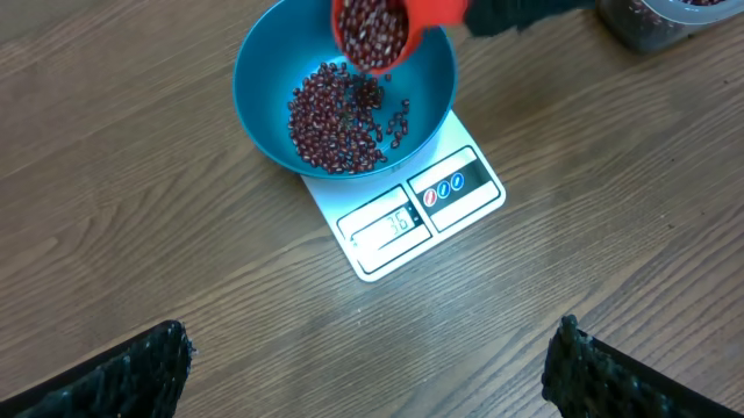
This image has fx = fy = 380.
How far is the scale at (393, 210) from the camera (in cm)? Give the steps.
Real size ≈ 15.2 cm
Edge pixels: (333, 233), (478, 148)
Size in the image = sqrt((478 - 333)^2 + (233 - 148)^2) = 168 px
Depth = focal length * real size / size in the image = 380 * 15.2 / 168 = 34.4 cm
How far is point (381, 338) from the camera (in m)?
0.33
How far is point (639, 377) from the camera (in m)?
0.07
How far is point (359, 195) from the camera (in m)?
0.34
